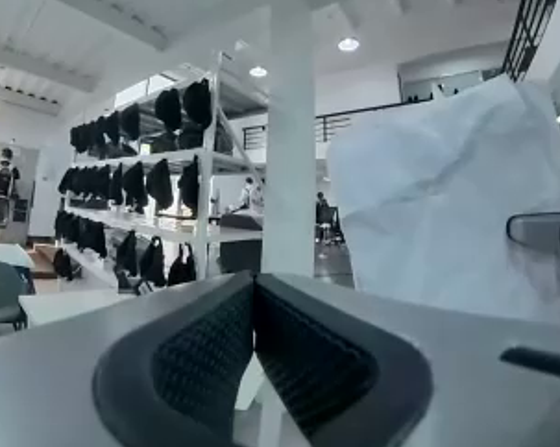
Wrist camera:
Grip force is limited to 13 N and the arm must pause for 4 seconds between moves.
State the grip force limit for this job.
13 N
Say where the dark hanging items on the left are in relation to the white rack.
The dark items hang in rows on the white rack.
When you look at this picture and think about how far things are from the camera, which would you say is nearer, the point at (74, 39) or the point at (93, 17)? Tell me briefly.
The point at (93, 17).
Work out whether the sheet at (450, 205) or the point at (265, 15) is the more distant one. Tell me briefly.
The point at (265, 15) sits farther back.
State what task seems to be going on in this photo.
A gripper seems to be working near a large, crumpled white sheet, perhaps to handle it.
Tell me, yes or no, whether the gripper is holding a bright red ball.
No, there is no red ball.
